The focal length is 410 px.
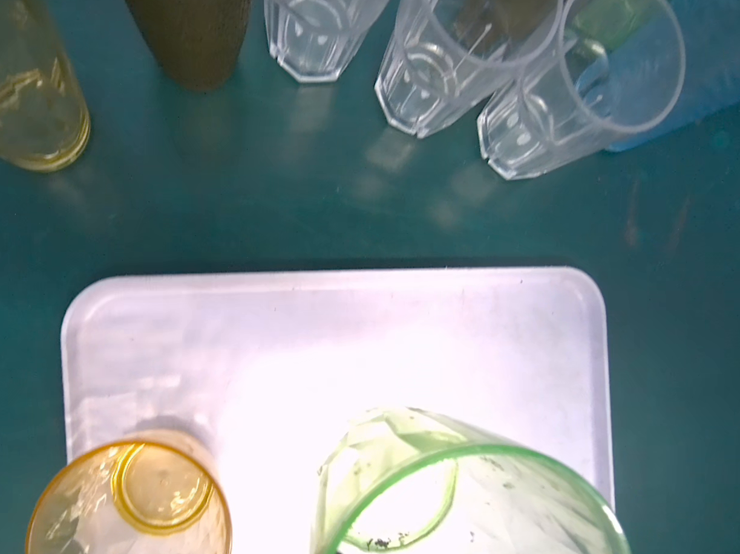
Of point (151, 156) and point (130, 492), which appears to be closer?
point (130, 492)

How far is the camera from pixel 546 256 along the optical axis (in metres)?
0.346

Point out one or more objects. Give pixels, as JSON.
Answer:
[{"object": "short green glass", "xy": [473, 545]}]

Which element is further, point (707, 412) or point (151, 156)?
point (707, 412)

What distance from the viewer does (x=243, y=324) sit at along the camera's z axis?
0.258m

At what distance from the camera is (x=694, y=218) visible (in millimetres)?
399

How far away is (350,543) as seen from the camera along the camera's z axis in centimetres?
13.6

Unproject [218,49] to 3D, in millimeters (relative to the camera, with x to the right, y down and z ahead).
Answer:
(-86, -116, 234)

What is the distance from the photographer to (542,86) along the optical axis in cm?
26.4

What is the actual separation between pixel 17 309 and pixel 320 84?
0.242m

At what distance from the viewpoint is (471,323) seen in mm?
314

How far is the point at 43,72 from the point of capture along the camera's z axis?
17.5 centimetres

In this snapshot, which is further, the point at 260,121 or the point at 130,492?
the point at 260,121

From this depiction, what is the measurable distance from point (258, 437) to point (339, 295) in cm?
10.5

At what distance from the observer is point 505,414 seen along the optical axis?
31.4 cm

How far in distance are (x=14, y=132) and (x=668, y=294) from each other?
470 millimetres

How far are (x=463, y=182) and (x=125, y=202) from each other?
0.240m

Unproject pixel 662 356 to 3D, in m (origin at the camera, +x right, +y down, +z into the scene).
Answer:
(0.238, 0.065, 0.370)
